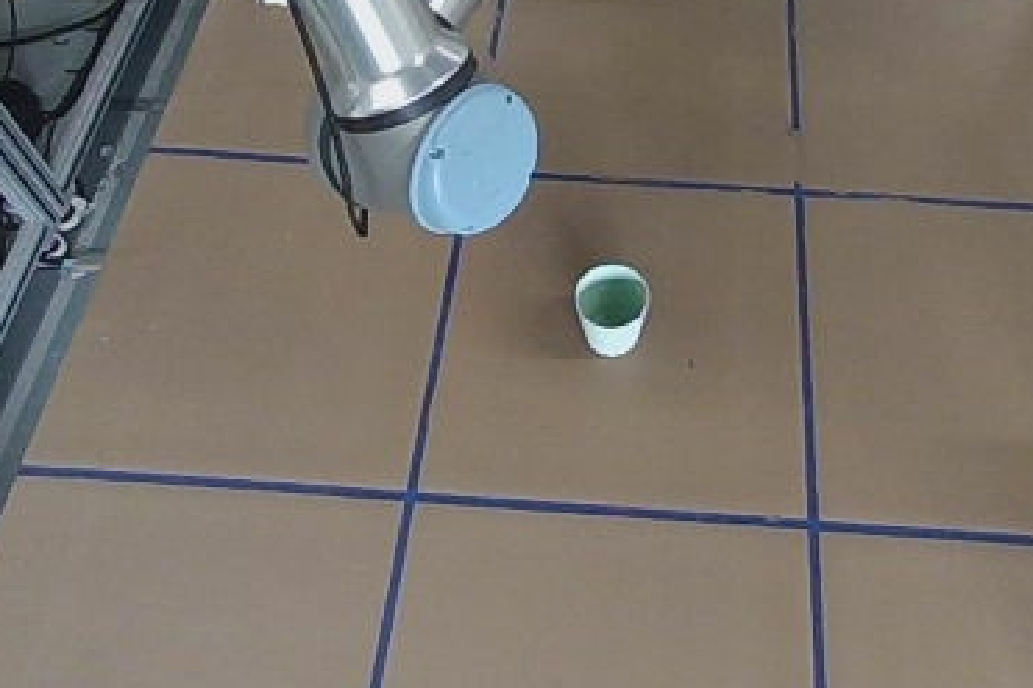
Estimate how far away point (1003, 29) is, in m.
1.400
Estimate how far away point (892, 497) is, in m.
1.025
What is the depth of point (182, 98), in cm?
131.3
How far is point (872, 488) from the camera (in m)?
1.032
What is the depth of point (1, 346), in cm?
197.1
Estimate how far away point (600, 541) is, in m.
0.998
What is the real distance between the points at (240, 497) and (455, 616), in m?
0.250
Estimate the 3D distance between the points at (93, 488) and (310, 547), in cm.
23.4
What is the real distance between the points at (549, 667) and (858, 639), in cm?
28.5
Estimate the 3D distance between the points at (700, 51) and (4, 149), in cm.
139.2
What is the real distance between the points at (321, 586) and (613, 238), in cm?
48.3
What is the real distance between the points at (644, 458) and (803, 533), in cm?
17.1
